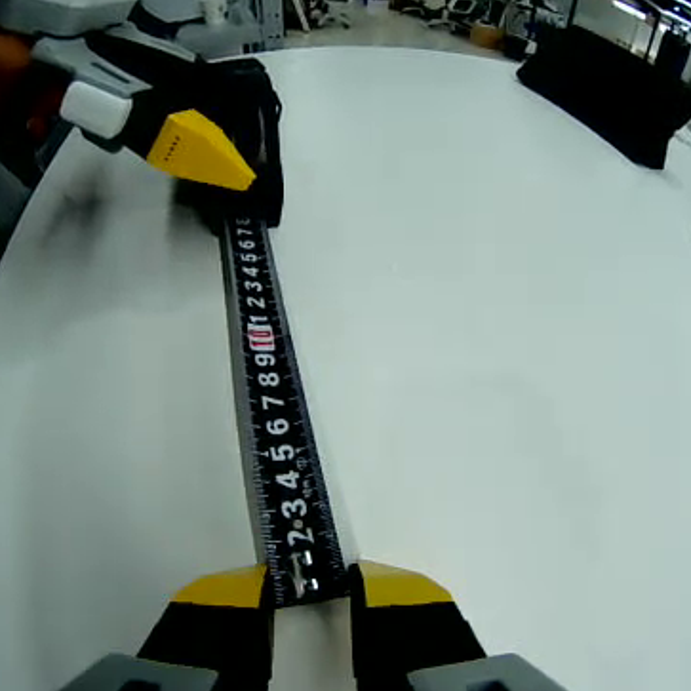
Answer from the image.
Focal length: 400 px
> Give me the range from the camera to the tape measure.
About 12.6cm.
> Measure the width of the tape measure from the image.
About 2.5cm.
